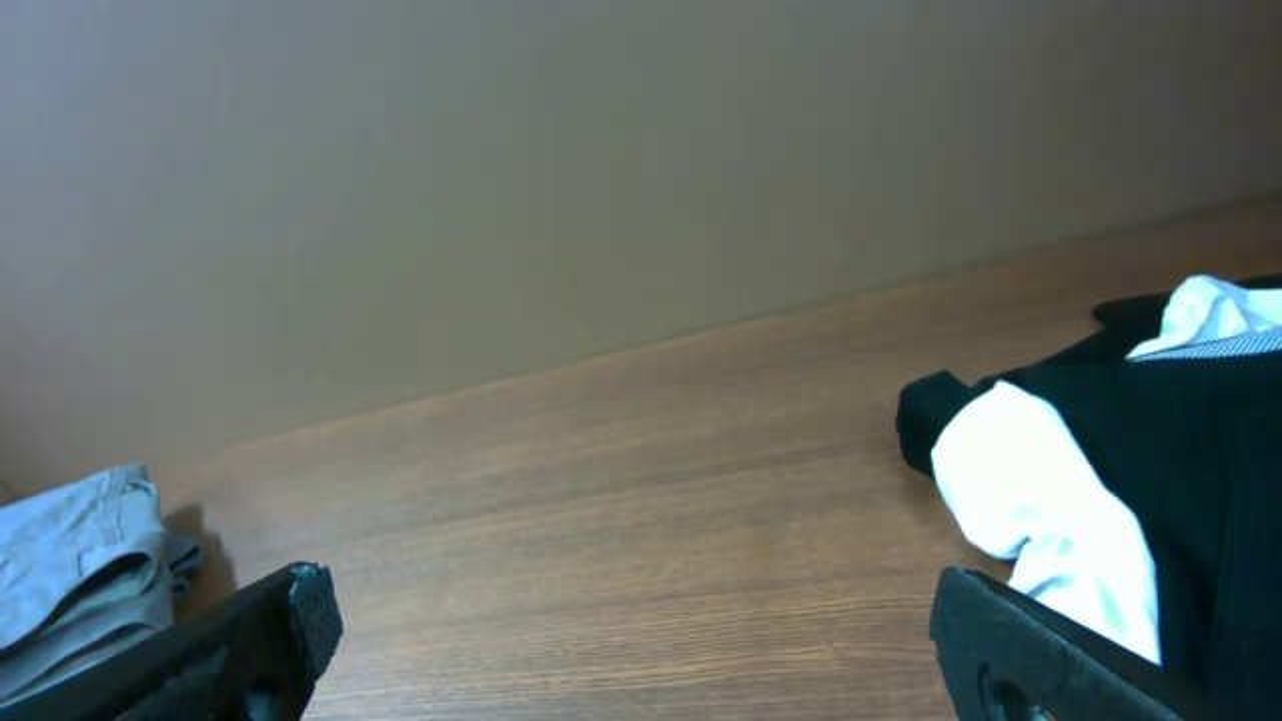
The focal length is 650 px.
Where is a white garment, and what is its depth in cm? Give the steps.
Position in the image: (1038, 513)
Endpoints: (1014, 570), (1113, 495)
Span in pixels = sqrt((1113 - 1014)^2 + (570 - 495)^2) = 124 px
Actual span: about 5.3 cm
Distance from the camera = focal length * actual span / span in pixels = 650 * 5.3 / 124 = 27.8 cm
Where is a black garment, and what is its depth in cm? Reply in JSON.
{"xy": [1172, 423], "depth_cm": 31.9}
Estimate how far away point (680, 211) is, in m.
0.575
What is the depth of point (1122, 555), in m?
0.248
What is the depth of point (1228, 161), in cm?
50.7
